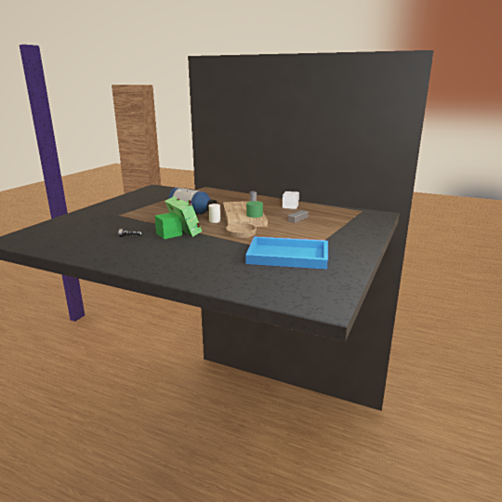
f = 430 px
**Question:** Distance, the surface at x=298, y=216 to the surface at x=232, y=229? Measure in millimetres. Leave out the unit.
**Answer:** 182

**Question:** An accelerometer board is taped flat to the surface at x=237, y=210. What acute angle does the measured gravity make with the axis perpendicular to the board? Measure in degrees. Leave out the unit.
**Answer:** 0

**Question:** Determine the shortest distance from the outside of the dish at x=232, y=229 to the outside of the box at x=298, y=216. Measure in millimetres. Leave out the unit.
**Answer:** 113

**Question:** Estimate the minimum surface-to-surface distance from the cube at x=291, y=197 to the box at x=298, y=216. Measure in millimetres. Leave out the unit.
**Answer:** 69

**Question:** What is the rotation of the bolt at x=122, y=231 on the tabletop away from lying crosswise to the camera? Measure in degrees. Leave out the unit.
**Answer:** 7

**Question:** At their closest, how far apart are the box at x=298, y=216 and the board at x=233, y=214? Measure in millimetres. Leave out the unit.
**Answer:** 60

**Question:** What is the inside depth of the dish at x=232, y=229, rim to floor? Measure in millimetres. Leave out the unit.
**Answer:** 11

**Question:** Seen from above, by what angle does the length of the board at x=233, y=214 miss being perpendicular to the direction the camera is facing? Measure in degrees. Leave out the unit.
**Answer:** 82

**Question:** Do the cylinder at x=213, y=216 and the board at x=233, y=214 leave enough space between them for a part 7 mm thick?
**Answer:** yes

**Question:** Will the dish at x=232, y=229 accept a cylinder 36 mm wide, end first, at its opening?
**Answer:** yes

